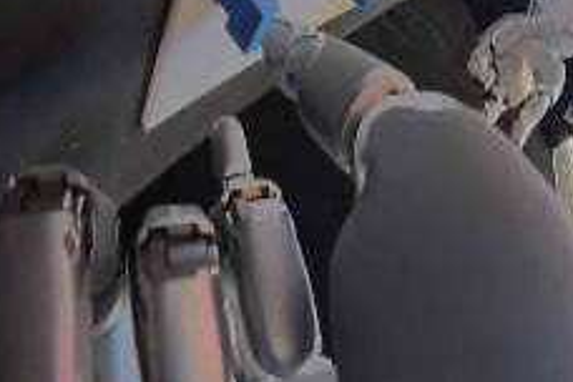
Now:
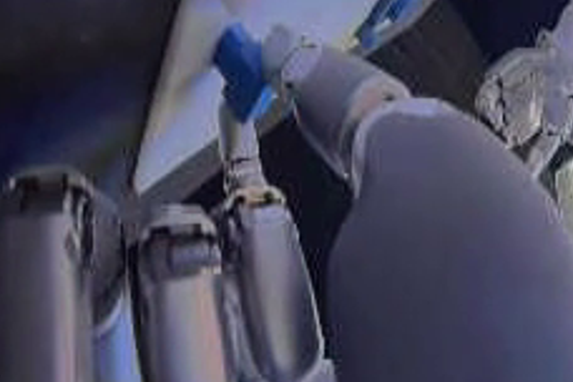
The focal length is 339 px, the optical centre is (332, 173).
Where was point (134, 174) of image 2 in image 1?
[141, 114]
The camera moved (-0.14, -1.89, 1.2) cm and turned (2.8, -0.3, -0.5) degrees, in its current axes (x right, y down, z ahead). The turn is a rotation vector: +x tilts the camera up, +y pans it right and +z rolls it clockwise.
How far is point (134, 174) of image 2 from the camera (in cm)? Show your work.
Same point in image 1: (141, 114)
Lens distortion: too large to triangulate
Estimated depth ~ 15.6 cm
